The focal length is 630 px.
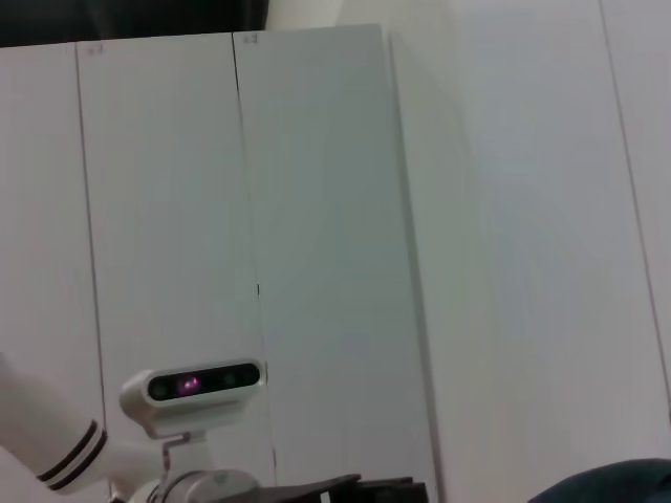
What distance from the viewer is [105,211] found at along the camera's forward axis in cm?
140.0

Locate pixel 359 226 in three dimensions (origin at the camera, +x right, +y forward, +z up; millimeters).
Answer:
(38, 1447, 61)

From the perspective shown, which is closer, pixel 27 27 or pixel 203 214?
pixel 203 214

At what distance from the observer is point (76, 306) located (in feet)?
4.475

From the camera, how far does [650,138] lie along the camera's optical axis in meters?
0.671

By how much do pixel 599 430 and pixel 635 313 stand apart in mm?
176

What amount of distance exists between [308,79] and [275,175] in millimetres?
247

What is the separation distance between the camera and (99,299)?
1371 millimetres

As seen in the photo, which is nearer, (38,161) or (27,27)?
(38,161)

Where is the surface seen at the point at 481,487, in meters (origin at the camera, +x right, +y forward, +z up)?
(0.255, 1.172, -0.430)

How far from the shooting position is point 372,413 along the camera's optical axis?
1376mm

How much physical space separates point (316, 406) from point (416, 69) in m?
0.744

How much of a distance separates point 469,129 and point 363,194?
0.403m

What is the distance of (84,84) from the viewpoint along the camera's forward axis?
1.437 m

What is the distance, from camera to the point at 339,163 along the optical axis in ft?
4.806

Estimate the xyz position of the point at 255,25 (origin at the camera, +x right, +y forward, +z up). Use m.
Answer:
(-0.462, 3.386, 1.210)

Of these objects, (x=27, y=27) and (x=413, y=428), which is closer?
(x=413, y=428)

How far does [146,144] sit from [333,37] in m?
0.505

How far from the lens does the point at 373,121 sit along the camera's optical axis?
148.6 cm

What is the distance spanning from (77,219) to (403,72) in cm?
78.4

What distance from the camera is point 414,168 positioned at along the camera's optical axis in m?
1.398
